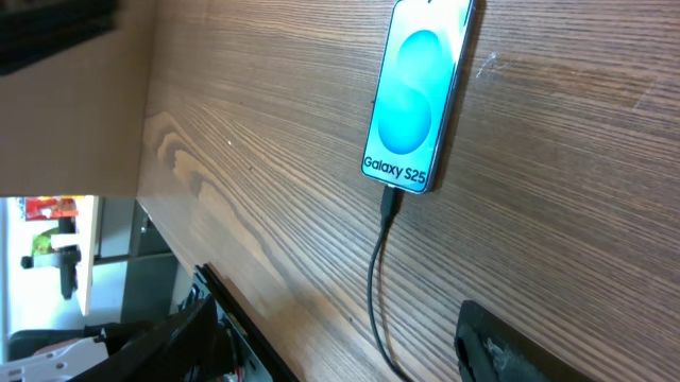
Query: If you measured from the camera, would the point at (521, 32) or the point at (294, 142) be closer?
Result: The point at (521, 32)
Query: Tell me the distance from the viewpoint to the point at (131, 215).
Result: 235.6 centimetres
Query: Pick the nearer of the point at (256, 276) and the point at (24, 74).
Result: The point at (256, 276)
Query: The point at (80, 135) or the point at (324, 274), farther from camera?
Result: The point at (80, 135)
Query: Let me check the distance from the point at (324, 274) to the point at (521, 32).
Result: 26.2 centimetres
